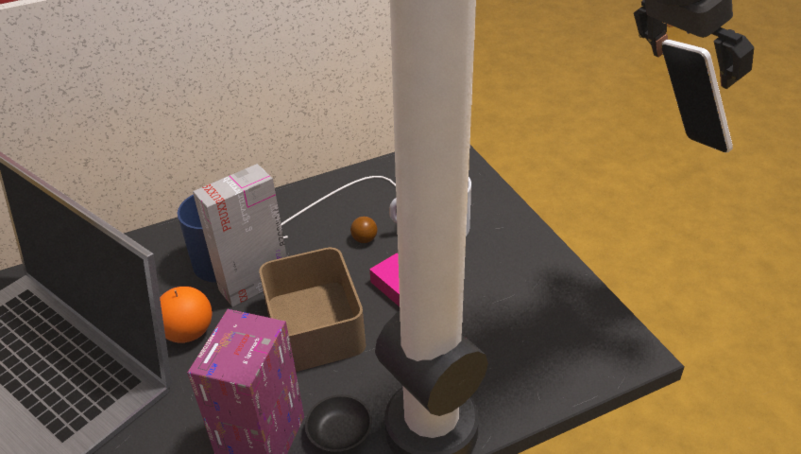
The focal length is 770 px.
How far off is the ball located at (x=364, y=229) from whoever took this picture?
Answer:
around 44.2 inches
How far off is the spot at (x=379, y=83) from whoever took this picture?
Answer:
around 59.4 inches
How far off is the spot at (x=252, y=262) from whoever took this picture?
Answer:
around 40.9 inches
How far off is the laptop located at (x=75, y=325) from whoever took this picture?
Answer:
around 40.5 inches
How far off is the box located at (x=241, y=230) from whoever took this picture?
Answer:
around 39.3 inches
How far off is the spot at (x=322, y=301) from whoever took this picture?
Answer:
around 41.7 inches
Depth order question: does the spot at (x=532, y=174) come after the spot at (x=743, y=358) going away from the camera? Write 1 for yes and 0 for no.
Answer:
1
